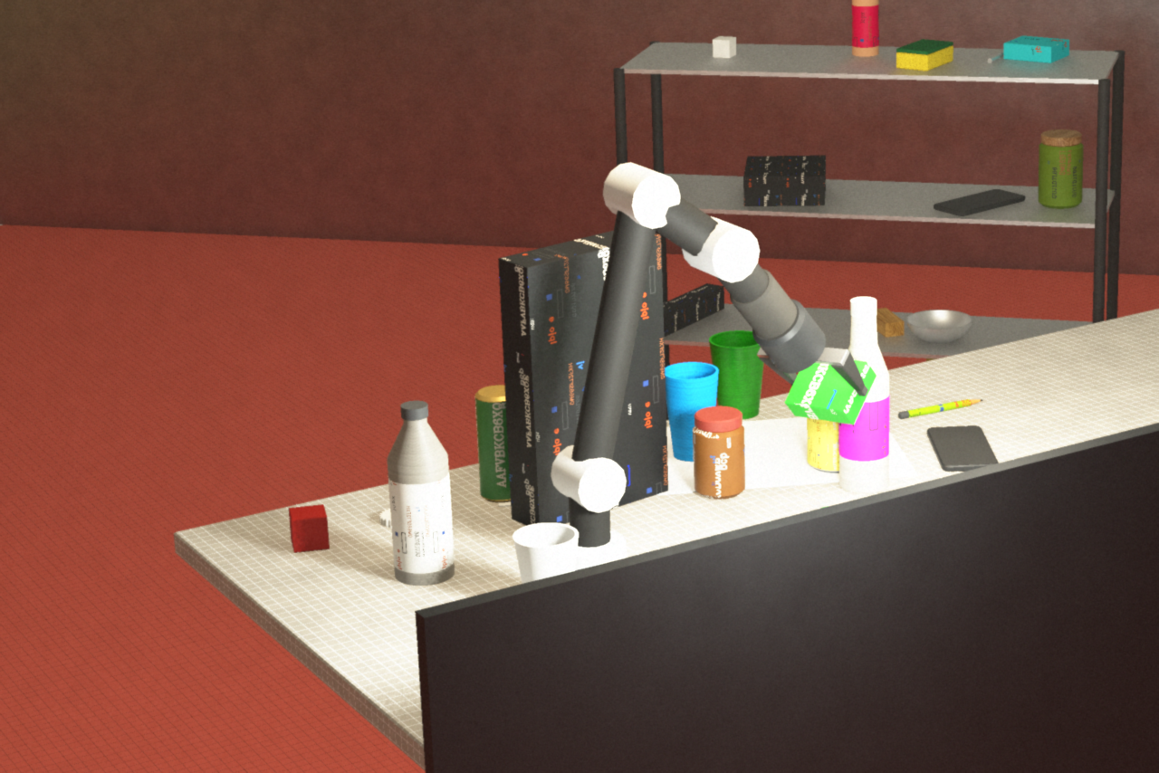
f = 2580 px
Depth to the cup seen at column 686, row 400, please. (in centimeters) Answer in JSON.
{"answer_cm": 317}
Is the spot at pixel column 770, row 386 nearer the camera than the phone seen at column 961, row 447 is? Answer in JSON.
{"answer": false}
Between the phone seen at column 961, row 447 and the cup seen at column 686, row 400, how far is it in centimeters? Answer in JSON.
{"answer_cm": 35}
Work out how far the spot at pixel column 149, row 318 is from the camera's viewpoint. (in centimeters) Answer in JSON.
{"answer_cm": 645}
Let me know how far beyond the spot at pixel column 482, row 472 the spot at pixel column 467, row 425 sits along the viewing direction. (in centimeters) Answer in JSON.
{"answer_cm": 249}
What is the Euclidean distance between the spot at pixel column 482, row 472 and the spot at pixel column 759, row 488 in centimeters? Answer in JSON.
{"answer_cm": 33}
Please compute the straight-line distance between the spot at pixel column 493, row 425 and the block seen at column 309, row 529. (in centimeters) Answer in JSON.
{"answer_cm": 26}
